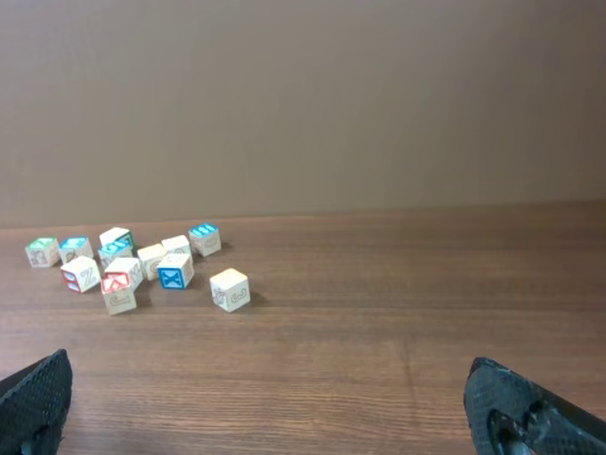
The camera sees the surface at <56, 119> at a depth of 0.573 m.
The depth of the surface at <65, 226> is 0.649 m.
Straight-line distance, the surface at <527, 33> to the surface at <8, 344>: 0.681 m.
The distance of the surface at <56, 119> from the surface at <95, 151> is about 0.070 m.
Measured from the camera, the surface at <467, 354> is 0.350 m away.
